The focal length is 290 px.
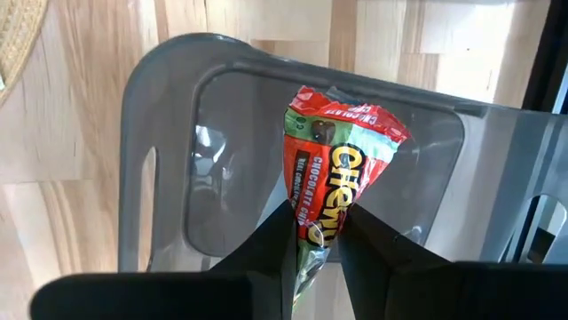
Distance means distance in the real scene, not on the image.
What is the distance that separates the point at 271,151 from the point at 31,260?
0.16 m

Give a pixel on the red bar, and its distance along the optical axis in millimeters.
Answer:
(310,213), 83 millimeters

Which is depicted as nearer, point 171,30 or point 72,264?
point 171,30

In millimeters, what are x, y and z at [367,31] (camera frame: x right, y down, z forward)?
(46, -73, 161)

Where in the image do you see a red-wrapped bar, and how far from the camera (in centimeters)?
(342, 164), 7.8 centimeters

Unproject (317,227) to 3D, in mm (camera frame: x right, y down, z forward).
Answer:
(9, 19, 83)

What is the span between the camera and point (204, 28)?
0.479 feet

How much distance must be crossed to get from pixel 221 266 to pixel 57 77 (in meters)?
0.14

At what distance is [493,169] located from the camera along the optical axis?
0.21 m

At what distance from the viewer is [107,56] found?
0.468 feet

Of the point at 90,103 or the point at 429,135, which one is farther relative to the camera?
the point at 429,135

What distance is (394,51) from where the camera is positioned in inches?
6.57

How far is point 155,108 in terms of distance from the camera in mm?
155

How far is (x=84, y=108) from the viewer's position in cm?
14.9

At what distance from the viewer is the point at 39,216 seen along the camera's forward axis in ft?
0.53

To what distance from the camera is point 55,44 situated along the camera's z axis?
0.14 metres

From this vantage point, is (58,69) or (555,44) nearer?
(58,69)

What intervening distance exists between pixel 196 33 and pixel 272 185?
0.313 feet

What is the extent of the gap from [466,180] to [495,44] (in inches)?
3.56
